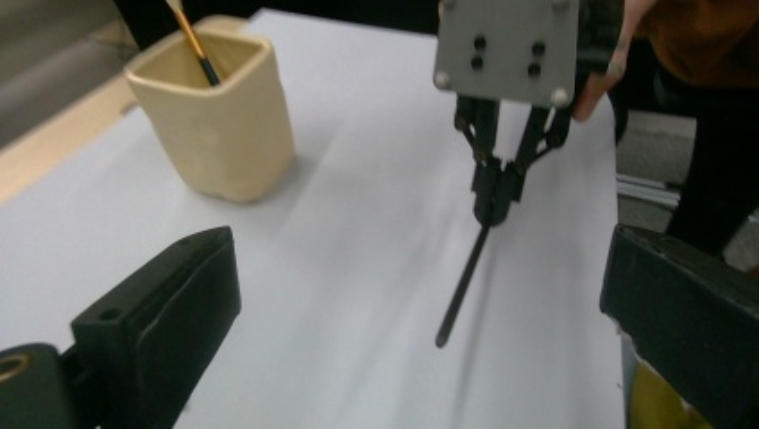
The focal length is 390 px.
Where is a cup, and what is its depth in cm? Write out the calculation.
Position in the image: (222, 129)
Opposite edges: (163, 144), (278, 81)
Size in the image = √((278 - 163)² + (144 - 81)²) = 131 px
Actual size ≈ 9.8 cm
Depth = focal length × actual size / size in the image = 390 × 9.8 / 131 = 29.2 cm
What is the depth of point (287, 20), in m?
0.571
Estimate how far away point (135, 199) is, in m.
0.335
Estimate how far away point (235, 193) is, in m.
0.318
